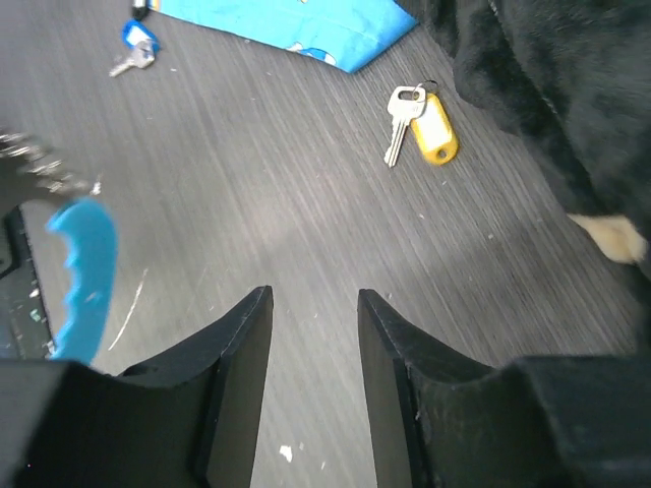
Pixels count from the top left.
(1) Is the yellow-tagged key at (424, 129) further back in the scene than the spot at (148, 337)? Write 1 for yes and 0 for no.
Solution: 0
